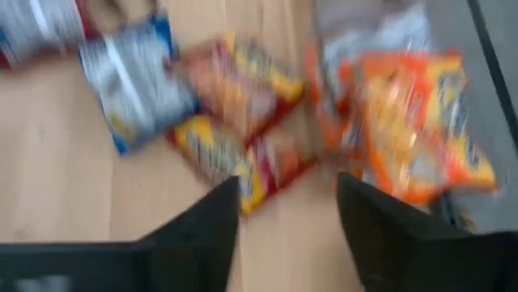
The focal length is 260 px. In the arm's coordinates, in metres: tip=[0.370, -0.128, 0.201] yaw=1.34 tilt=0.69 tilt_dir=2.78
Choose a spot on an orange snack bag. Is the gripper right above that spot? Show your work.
Orange snack bag: pixel (409, 129)
Going straight down, the gripper lands at: (249, 220)
Error right in the picture ~ 0.127 m
Error up in the picture ~ 0.069 m
Picture right, in the arm's axes = (cos(yaw), sin(yaw)) = (cos(1.34), sin(1.34)) = (0.229, 0.973)
Picture up, in the arm's axes = (-sin(yaw), cos(yaw)) = (-0.973, 0.229)
Move = error right * picture right + error up * picture up = 0.127 * (0.229, 0.973) + 0.069 * (-0.973, 0.229) = (-0.038, 0.139) m
New position = tip + move = (0.370, -0.128) + (-0.038, 0.139) = (0.332, 0.011) m
Distance to move = sqrt((-0.038)**2 + 0.139**2) = 0.144 m
Lined up (within 0.02 m)? 0.144 >= 0.02, so no
